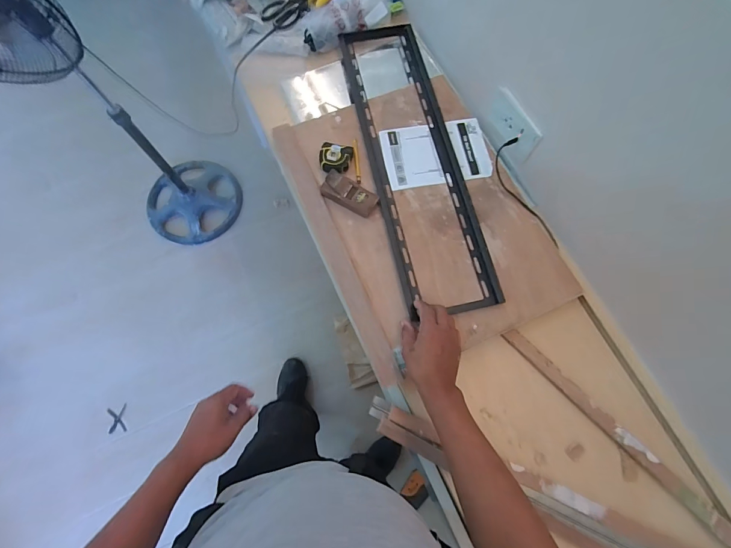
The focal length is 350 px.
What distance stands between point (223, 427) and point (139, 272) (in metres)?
1.257

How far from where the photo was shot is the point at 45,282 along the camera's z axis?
4.742ft

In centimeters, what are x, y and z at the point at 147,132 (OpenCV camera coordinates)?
(-88.2, -57.2, 142.8)

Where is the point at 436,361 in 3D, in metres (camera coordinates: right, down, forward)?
(0.101, 0.125, 0.502)

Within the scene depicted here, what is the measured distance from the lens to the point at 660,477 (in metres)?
0.543

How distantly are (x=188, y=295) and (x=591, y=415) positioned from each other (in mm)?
1476

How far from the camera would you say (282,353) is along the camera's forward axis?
1449 mm

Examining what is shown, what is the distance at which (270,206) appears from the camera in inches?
61.42

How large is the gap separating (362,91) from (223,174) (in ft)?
3.358

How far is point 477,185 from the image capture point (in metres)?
0.676

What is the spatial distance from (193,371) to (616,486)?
4.647 ft

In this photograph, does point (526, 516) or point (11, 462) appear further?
point (11, 462)

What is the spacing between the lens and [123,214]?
1.543 meters

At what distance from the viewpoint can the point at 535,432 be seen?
582 mm

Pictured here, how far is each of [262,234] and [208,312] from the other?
0.408 metres

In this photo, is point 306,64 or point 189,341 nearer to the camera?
point 306,64

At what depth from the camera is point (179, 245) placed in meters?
1.511

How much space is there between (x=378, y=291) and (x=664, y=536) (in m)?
0.570

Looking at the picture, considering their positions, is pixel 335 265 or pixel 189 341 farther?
pixel 189 341

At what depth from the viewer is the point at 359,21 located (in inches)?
30.13

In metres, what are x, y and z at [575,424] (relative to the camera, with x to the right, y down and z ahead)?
(0.346, 0.249, 0.581)

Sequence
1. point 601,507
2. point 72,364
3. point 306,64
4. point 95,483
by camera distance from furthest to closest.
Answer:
1. point 72,364
2. point 95,483
3. point 306,64
4. point 601,507

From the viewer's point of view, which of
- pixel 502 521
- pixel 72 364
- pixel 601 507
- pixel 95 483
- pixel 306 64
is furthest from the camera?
pixel 72 364
